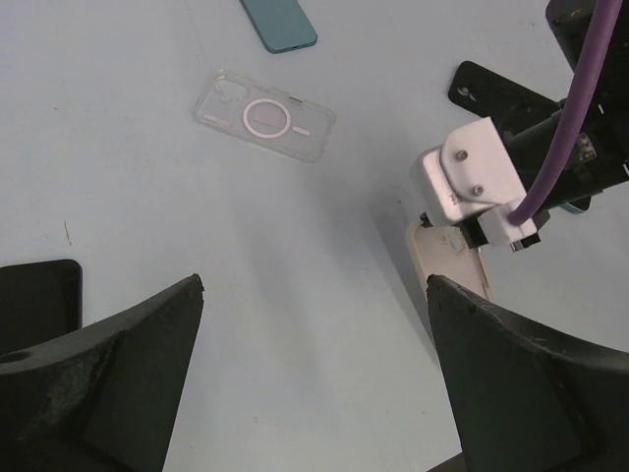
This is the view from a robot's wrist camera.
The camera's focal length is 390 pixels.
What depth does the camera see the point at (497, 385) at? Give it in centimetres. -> ~9.1 centimetres
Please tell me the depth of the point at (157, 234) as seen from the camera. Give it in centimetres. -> ~37.4 centimetres
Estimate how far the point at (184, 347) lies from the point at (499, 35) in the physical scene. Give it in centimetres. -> ~63.9 centimetres
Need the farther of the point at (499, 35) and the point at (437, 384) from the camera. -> the point at (499, 35)
